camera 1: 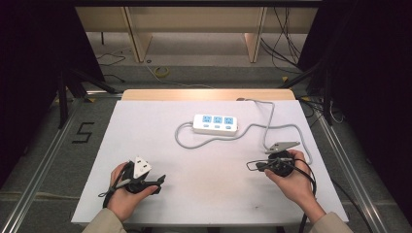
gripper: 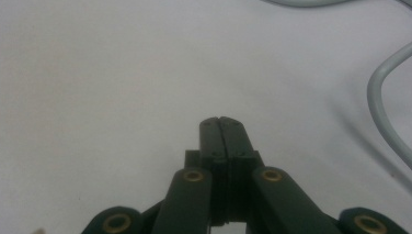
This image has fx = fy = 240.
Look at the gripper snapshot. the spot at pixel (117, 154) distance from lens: 159 millimeters
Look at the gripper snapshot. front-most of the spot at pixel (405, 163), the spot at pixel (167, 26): the spot at pixel (405, 163)
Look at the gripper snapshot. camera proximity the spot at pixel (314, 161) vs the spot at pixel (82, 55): the spot at pixel (314, 161)
